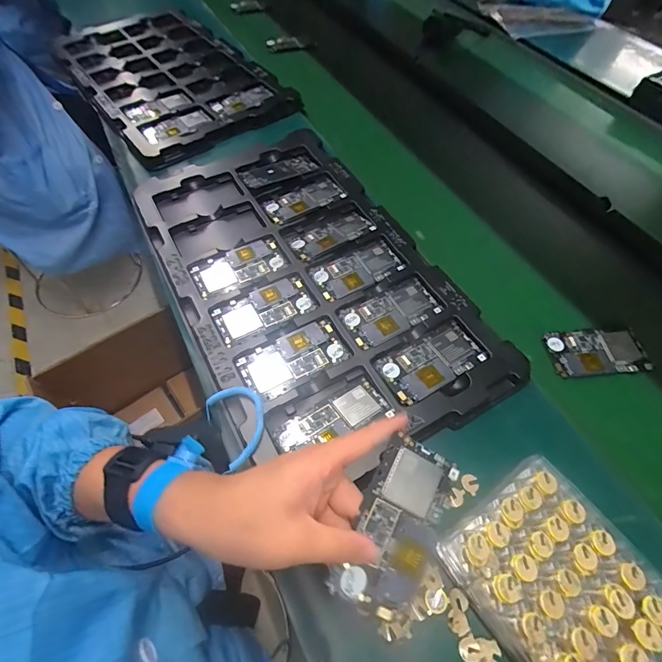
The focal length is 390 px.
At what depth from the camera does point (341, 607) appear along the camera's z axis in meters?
0.34

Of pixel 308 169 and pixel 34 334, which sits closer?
pixel 308 169

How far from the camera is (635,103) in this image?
2.639 feet

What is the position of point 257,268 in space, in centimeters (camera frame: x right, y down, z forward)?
(-10.3, -8.8, 54.0)

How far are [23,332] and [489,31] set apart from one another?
5.464ft

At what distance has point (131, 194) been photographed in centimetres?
59.8

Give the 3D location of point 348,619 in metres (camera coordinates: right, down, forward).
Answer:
(0.015, 0.253, 0.338)

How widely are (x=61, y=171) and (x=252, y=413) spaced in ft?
2.95

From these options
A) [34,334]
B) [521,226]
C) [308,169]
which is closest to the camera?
[308,169]

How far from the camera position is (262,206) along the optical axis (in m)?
0.60

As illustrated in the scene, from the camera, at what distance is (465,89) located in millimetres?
888

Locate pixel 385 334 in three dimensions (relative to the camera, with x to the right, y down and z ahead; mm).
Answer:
(68, 5, 480)

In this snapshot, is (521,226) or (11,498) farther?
(521,226)

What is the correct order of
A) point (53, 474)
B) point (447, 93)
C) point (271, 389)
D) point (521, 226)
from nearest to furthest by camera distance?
point (53, 474) < point (271, 389) < point (447, 93) < point (521, 226)

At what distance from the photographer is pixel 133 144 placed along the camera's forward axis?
2.171 feet

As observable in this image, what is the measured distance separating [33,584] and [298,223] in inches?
19.29

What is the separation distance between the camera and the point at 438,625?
1.111 feet

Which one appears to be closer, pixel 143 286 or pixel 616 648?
pixel 616 648

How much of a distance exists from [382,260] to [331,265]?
0.240 feet

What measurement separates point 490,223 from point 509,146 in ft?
0.61

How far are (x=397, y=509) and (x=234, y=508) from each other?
0.13 meters

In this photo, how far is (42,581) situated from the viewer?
0.729 feet

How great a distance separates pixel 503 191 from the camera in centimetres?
98.1
